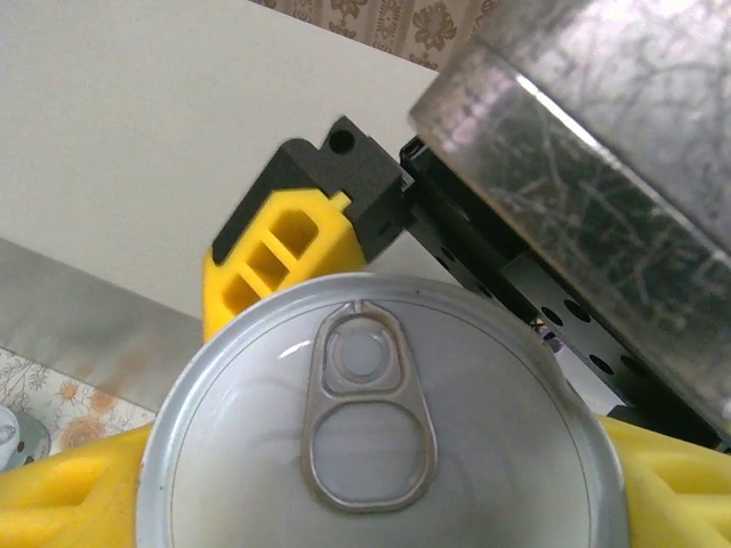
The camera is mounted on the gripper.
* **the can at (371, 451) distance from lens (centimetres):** 6.7
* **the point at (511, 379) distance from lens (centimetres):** 6.8
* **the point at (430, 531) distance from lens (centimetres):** 6.4
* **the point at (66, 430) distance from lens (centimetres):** 45.3
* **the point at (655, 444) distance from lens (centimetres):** 7.4
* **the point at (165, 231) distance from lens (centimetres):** 19.3
